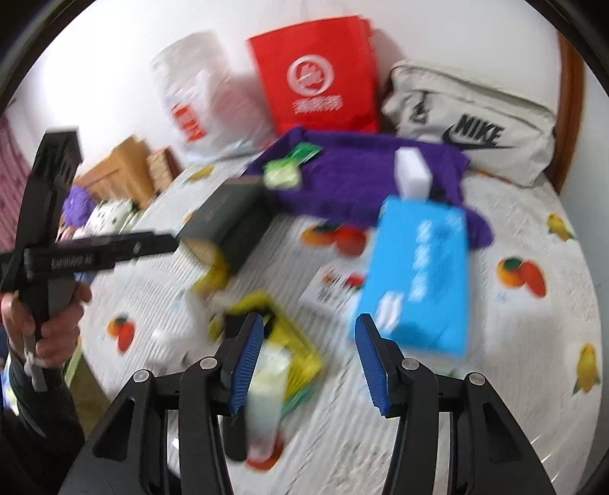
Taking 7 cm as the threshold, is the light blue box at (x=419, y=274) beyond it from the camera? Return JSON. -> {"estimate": true}
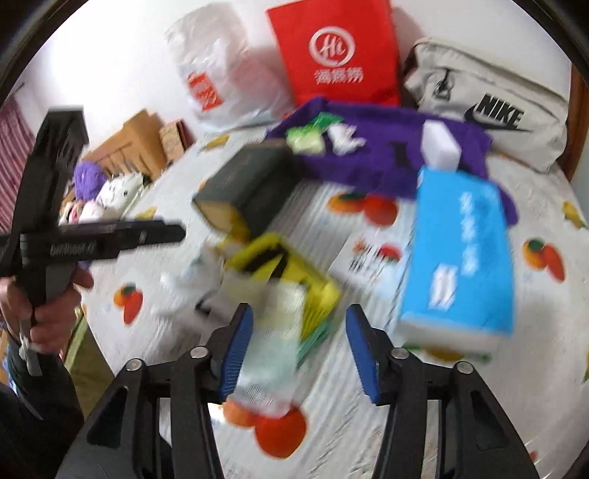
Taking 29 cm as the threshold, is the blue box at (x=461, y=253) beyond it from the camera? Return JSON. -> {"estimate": false}
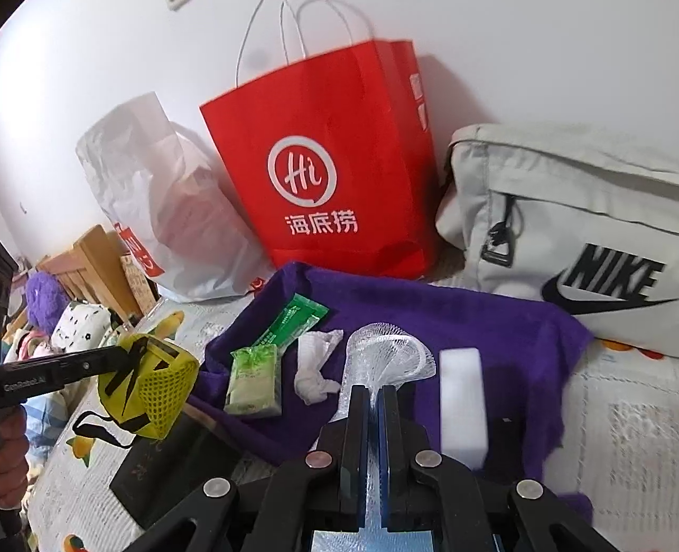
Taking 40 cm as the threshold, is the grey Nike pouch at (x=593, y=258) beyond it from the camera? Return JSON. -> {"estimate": false}
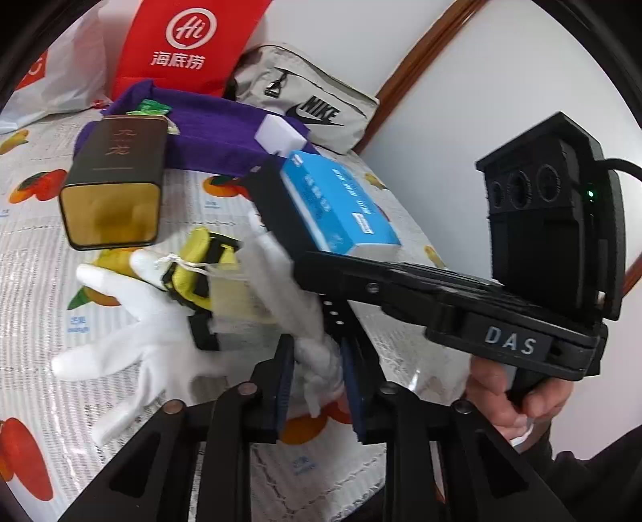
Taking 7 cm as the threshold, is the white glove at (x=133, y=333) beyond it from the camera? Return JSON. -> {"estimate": true}
